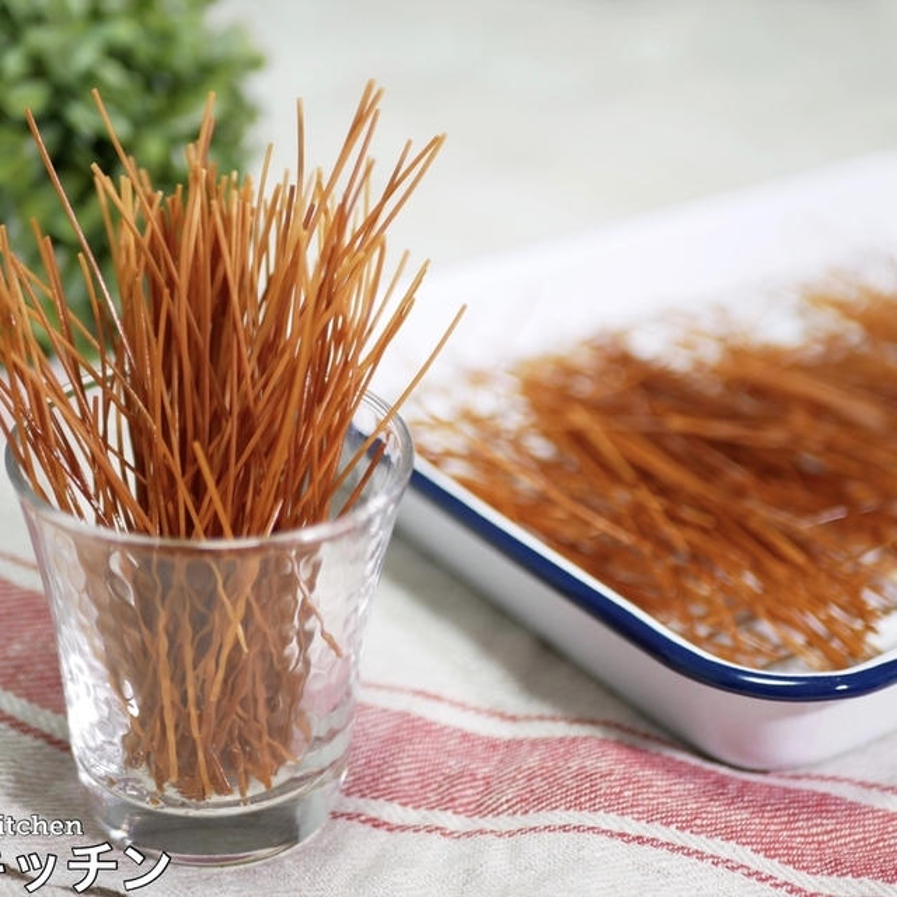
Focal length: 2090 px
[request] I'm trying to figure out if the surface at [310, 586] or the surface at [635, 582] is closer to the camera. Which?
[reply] Between the surface at [310, 586] and the surface at [635, 582], the one closer to the camera is the surface at [310, 586].
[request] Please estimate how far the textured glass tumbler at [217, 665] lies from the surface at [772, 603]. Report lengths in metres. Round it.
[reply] Going straight from the textured glass tumbler at [217, 665] to the surface at [772, 603] covers 0.16 m.
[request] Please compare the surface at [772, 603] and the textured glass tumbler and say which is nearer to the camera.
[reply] The nearer to the camera, of the surface at [772, 603] and the textured glass tumbler, is the textured glass tumbler.
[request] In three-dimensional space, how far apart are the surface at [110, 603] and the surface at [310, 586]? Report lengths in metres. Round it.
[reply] distance from the surface at [110, 603] to the surface at [310, 586] is roughly 0.04 m
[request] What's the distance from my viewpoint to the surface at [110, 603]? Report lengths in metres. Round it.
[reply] The estimated depth of the surface at [110, 603] from the camera is 0.39 m.
